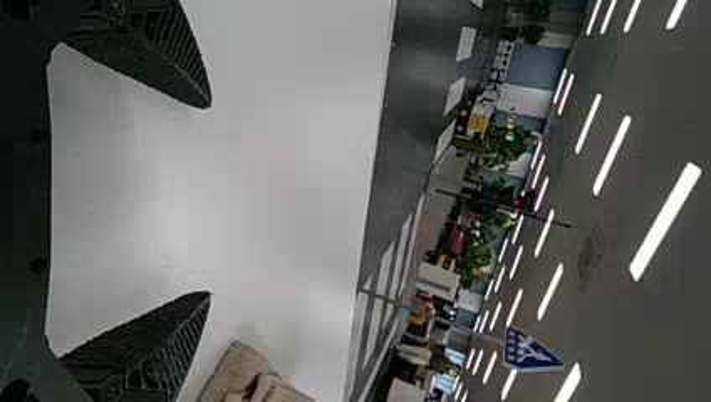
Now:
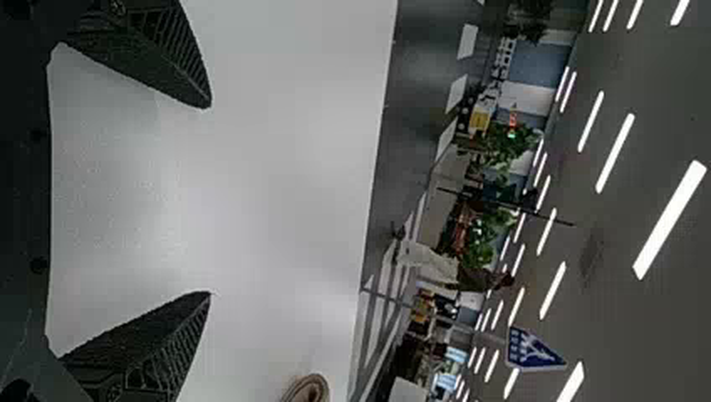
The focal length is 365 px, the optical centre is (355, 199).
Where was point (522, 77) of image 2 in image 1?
[520, 80]
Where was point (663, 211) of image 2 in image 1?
[659, 213]
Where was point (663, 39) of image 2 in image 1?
[659, 42]
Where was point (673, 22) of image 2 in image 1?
[668, 27]
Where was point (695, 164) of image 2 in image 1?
[689, 168]
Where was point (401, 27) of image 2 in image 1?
[400, 29]
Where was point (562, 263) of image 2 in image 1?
[560, 265]
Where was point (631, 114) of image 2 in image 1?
[628, 117]
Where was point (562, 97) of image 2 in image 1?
[560, 100]
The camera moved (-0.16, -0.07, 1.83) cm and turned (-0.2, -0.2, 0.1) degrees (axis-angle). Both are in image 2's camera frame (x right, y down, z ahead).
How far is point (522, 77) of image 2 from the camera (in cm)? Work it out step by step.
In image 1: (520, 80)
Lens distortion: small
Corrected for the turn = (520, 80) rotated by (0.2, 0.2, -0.1) degrees = (522, 78)
Shift in y = 78 − 77 = 1 px, too small to triangulate
Estimated depth ≈ 1063.1 cm
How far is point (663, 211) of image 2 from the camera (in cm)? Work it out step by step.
In image 1: (659, 213)
Lens distortion: small
Corrected for the turn = (659, 213) rotated by (0.2, 0.2, -0.1) degrees = (661, 211)
Shift in x = 661 − 663 = -2 px, too small to triangulate
Estimated depth ≈ 355.5 cm
